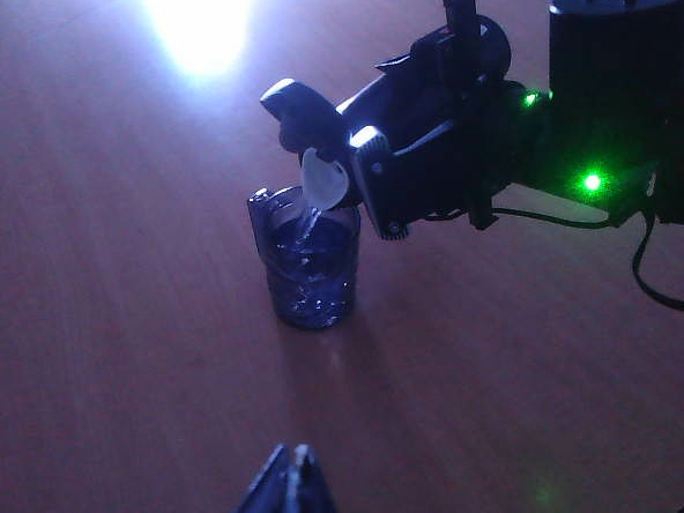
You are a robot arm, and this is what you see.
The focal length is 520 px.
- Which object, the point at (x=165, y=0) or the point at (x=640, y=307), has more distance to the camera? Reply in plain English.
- Between the point at (x=640, y=307) and the point at (x=165, y=0), the one that lies farther from the camera is the point at (x=165, y=0).
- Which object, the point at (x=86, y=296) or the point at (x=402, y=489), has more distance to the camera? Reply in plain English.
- Between the point at (x=402, y=489) and the point at (x=86, y=296), the one that lies farther from the camera is the point at (x=86, y=296).
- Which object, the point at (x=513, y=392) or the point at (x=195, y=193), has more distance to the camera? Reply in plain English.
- Between the point at (x=195, y=193) and the point at (x=513, y=392), the one that lies farther from the camera is the point at (x=195, y=193).
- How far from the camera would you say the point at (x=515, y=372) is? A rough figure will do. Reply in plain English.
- From the lens, the point at (x=515, y=372) is about 0.42 m away.
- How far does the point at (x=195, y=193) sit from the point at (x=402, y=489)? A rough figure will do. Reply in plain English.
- The point at (x=402, y=489) and the point at (x=195, y=193) sit about 0.37 m from each other.
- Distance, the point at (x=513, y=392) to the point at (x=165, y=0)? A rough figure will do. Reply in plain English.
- The direct distance between the point at (x=513, y=392) and the point at (x=165, y=0) works out to 0.87 m.
